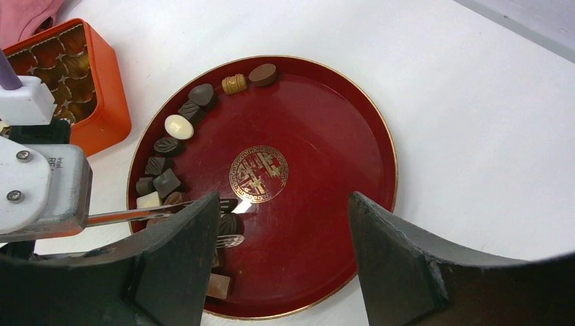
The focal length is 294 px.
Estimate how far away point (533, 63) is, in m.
0.34
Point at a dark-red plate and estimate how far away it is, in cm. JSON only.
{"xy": [318, 171], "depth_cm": 32.9}
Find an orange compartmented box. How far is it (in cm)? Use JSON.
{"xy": [102, 102], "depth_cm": 35.2}
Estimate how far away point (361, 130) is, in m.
0.34
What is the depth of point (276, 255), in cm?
30.3
